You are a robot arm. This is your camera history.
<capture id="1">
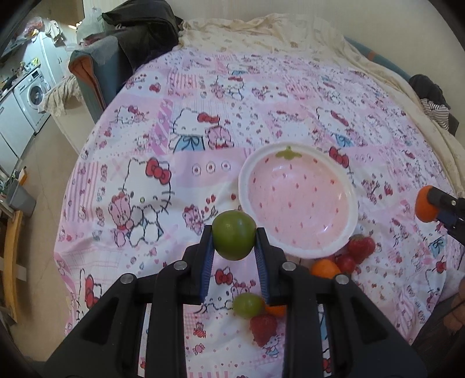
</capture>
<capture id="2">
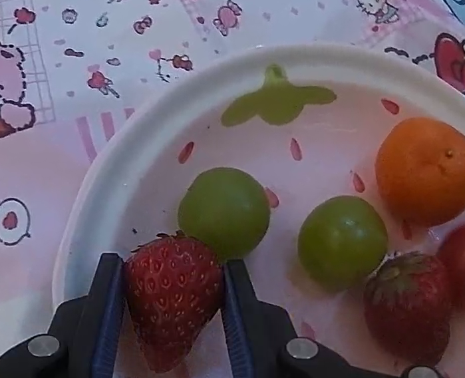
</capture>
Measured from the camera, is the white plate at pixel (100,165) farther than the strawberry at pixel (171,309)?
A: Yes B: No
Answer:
A
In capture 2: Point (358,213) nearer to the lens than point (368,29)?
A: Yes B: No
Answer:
A
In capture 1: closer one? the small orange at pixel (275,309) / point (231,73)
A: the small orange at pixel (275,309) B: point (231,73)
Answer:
A
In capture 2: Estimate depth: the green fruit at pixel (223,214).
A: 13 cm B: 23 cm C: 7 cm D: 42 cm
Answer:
A
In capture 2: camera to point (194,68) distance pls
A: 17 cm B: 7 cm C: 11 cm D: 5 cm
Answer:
A
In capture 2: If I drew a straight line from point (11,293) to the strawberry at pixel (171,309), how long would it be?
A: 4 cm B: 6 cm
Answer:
B
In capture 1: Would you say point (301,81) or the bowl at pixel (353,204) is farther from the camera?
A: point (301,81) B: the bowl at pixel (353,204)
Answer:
A
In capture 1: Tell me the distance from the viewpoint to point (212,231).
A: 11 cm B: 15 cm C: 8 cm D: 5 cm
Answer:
A
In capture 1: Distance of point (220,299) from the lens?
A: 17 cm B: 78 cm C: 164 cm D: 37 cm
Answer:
A
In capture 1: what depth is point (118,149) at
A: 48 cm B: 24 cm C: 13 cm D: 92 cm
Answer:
B
